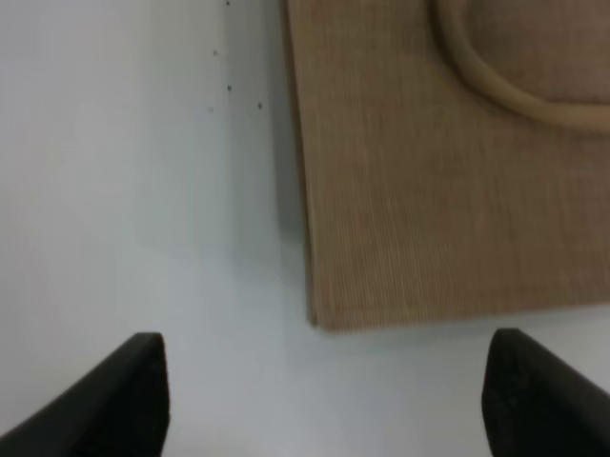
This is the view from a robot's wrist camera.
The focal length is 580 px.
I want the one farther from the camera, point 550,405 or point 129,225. point 129,225
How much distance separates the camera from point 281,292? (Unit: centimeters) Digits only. 37.8
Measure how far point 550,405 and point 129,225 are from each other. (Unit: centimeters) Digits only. 32.2
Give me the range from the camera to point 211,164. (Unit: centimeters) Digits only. 38.2
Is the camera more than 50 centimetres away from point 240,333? no
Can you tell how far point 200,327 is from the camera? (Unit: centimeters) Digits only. 37.2
